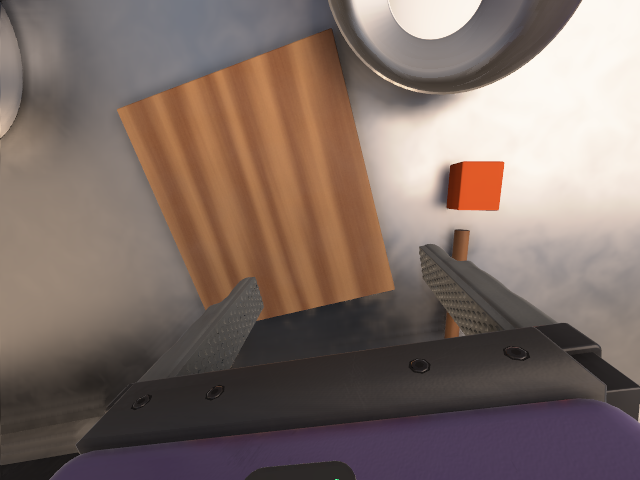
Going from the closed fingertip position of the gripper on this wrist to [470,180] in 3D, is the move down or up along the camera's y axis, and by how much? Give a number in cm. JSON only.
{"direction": "up", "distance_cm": 9.9}

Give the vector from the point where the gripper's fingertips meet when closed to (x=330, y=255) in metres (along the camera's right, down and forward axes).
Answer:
(0.004, -0.003, 0.212)

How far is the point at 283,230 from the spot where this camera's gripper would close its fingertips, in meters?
0.220

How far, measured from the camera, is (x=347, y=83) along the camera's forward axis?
1.156 ft

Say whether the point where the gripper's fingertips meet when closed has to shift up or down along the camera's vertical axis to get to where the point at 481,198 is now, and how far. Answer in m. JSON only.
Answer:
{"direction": "up", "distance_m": 0.077}

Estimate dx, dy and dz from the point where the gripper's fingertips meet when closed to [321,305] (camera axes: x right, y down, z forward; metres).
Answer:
(-0.010, 0.076, 0.235)

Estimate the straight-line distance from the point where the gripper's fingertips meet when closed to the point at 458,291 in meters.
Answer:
0.083

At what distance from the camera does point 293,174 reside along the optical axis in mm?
367

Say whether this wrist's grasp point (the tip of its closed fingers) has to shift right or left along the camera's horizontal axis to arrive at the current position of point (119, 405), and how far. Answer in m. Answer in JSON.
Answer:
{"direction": "left", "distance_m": 0.065}

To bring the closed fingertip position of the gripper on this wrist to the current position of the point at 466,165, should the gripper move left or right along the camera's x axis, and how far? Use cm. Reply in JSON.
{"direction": "right", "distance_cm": 16.8}

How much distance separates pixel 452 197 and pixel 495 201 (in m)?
0.049

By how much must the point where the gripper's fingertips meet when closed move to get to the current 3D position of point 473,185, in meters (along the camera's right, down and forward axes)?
(0.178, -0.093, 0.151)

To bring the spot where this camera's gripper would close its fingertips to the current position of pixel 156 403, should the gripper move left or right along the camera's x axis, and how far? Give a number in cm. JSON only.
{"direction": "left", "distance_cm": 5.4}

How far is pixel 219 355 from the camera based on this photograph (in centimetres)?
12.6

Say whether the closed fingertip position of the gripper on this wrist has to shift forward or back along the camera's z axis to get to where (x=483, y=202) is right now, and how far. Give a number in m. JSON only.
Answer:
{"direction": "forward", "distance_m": 0.154}

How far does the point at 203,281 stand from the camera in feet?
1.384

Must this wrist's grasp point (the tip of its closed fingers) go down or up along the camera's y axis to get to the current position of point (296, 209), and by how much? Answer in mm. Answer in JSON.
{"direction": "up", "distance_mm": 69}

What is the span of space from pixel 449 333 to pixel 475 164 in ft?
0.795

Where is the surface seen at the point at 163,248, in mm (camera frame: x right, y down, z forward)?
(-252, 14, 436)
